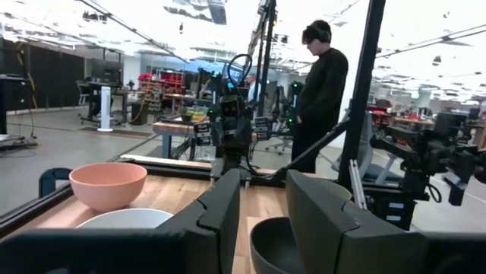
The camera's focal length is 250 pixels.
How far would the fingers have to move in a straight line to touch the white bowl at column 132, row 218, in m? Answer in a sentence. Right now, the white bowl at column 132, row 218 is 0.354 m from the gripper tips.
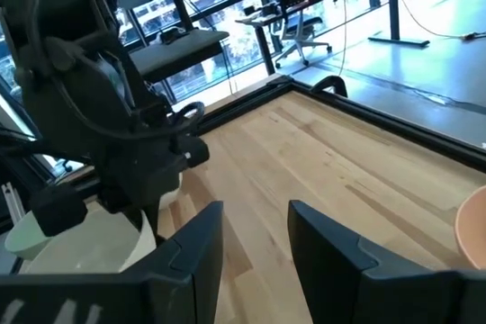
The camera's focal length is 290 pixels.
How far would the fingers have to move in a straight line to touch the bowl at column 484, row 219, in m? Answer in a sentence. Right now, the bowl at column 484, row 219 is 0.284 m from the gripper tips.
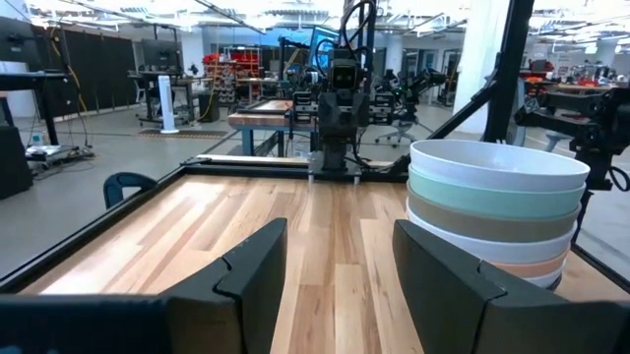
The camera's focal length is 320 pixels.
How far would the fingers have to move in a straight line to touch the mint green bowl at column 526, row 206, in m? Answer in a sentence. Right now, the mint green bowl at column 526, row 206 is 0.203 m from the gripper tips.
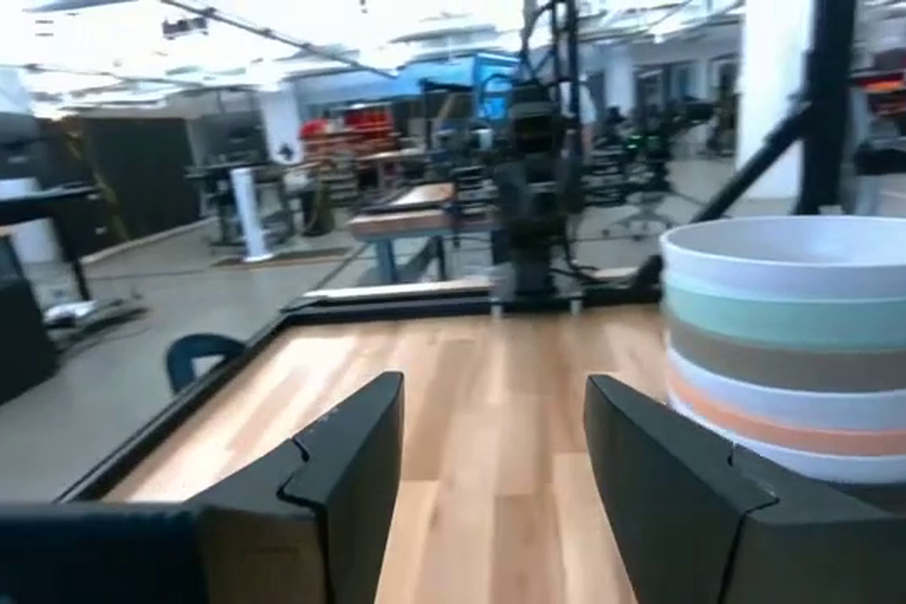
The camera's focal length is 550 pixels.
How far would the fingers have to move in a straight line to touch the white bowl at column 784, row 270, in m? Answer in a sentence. Right now, the white bowl at column 784, row 270 is 0.187 m from the gripper tips.
